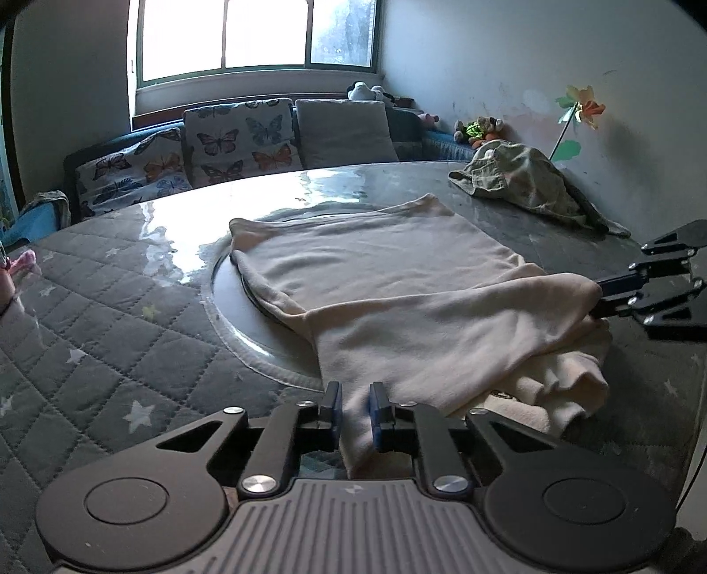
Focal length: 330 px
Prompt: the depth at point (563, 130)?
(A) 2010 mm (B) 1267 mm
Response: (B)

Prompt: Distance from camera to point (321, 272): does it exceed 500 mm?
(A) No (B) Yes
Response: (A)

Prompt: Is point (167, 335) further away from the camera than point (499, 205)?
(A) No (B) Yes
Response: (A)

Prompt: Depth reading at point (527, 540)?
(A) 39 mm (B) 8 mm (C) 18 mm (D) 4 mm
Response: (A)

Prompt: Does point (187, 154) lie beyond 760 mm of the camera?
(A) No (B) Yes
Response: (B)

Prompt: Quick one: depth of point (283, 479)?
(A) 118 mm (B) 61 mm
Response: (B)

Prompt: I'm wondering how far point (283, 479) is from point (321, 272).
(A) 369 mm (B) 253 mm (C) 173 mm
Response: (B)

